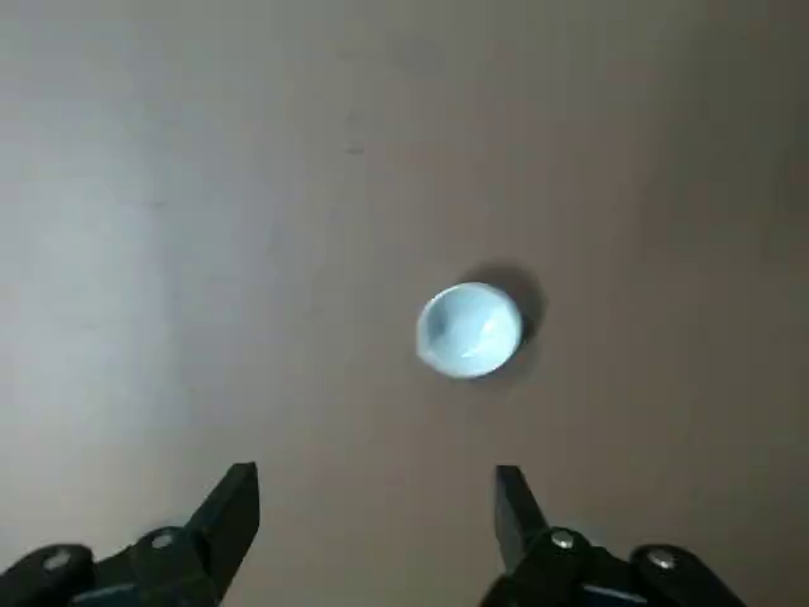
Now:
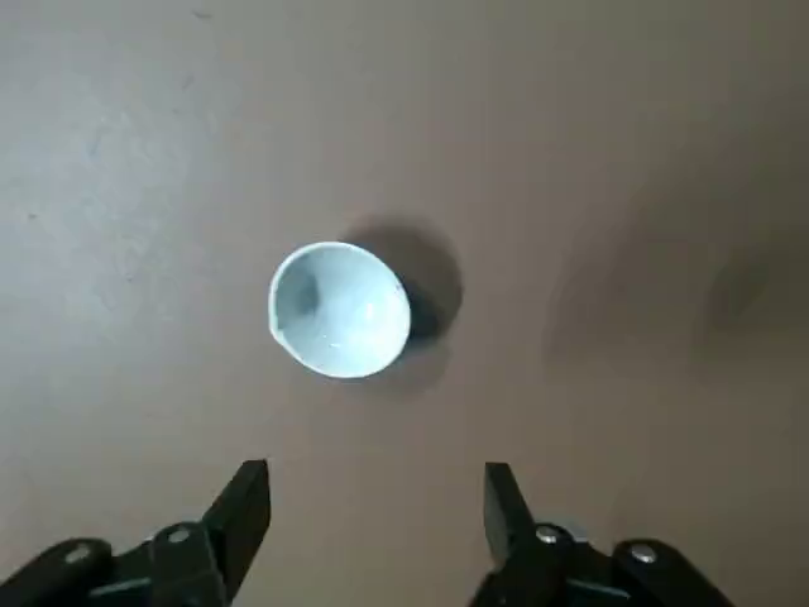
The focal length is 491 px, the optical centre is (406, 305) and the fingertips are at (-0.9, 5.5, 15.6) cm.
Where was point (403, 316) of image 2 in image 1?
[514, 330]
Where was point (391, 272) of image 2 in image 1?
[508, 299]
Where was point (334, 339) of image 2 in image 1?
[464, 350]
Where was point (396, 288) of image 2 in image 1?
[511, 311]
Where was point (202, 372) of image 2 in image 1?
[360, 389]
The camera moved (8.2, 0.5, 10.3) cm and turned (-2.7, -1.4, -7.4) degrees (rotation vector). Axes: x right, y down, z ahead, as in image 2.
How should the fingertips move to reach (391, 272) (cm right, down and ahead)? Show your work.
Match in image 1: (508, 299)
Lens distortion: small
With the camera's turn undone = (508, 299) rotated by (2.7, 1.4, 7.4) degrees = (522, 290)
Parallax in x = 522 - 391 = 131 px
Pixels from centre = 522 - 406 = 116 px
Depth = (focal length · move right - pixels from centre · move ahead) / parallax = (491 · 8.2 - 116 · 10.3) / 131 = (4026.2 - 1194.8) / 131 = 2831.4 / 131 = 21.6 cm
Right of the camera = (x - centre x) · depth / focal length = (391 - 406) · 21.6 / 491 = -0.7 cm
Down from the camera = (y - centre y) · depth / focal length = (272 - 305) · 21.6 / 491 = -1.5 cm
From the fingertips = (right, down, depth) - fingertips = (-0.7, -1.5, 21.6) - (-0.9, 5.5, 15.6) = (0.2, -7.0, 6.0) cm
Would the fingertips close on that exact spot? no
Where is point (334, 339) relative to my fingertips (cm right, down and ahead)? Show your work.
Match in image 1: (464, 350)
Lens distortion: small
With the camera's turn undone = (464, 350) rotated by (2.7, 1.4, 7.4) degrees = (471, 335)
Parallax in x = 471 - 334 = 137 px
Pixels from centre = 471 - 406 = 65 px
Depth = (focal length · move right - pixels from centre · move ahead) / parallax = (491 · 8.2 - 65 · 10.3) / 137 = (4026.2 - 669.5) / 137 = 3356.7 / 137 = 24.5 cm
Right of the camera = (x - centre x) · depth / focal length = (334 - 406) · 24.5 / 491 = -3.6 cm
Down from the camera = (y - centre y) · depth / focal length = (339 - 305) · 24.5 / 491 = 1.7 cm
From the fingertips = (right, down, depth) - fingertips = (-3.6, 1.7, 24.5) - (-0.9, 5.5, 15.6) = (-2.7, -3.8, 8.9) cm
Would the fingertips close on that exact spot? no
